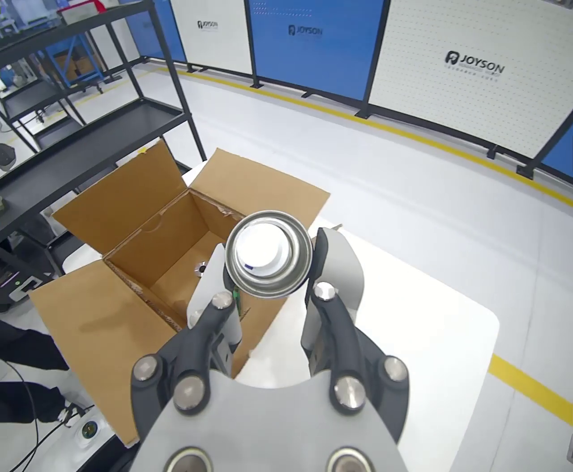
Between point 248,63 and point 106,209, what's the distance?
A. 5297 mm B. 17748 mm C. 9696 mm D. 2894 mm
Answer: D
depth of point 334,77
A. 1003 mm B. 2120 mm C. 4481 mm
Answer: B
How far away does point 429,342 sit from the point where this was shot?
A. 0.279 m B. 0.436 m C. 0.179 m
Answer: B
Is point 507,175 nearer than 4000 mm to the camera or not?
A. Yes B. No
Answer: A
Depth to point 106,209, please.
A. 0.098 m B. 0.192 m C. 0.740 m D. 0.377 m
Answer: D
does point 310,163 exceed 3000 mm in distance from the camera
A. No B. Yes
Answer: A
